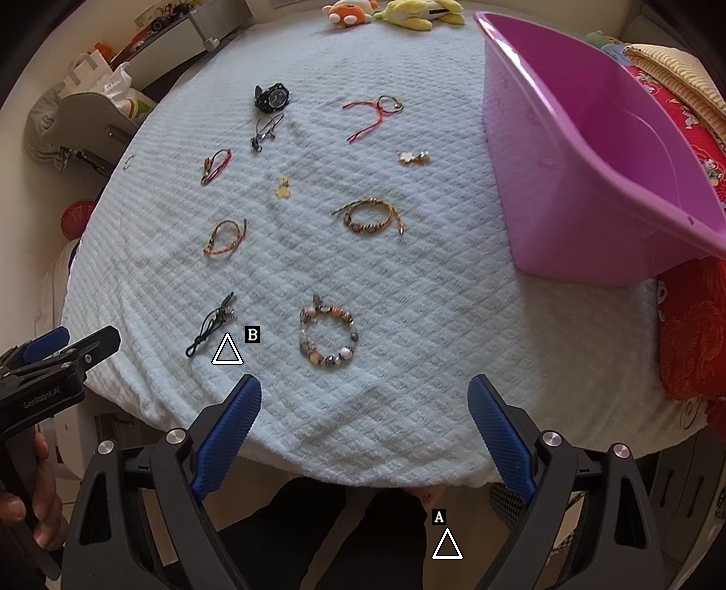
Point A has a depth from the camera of 65.8 centimetres.
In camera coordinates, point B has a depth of 30.0 centimetres.
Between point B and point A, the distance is 93.1 centimetres.
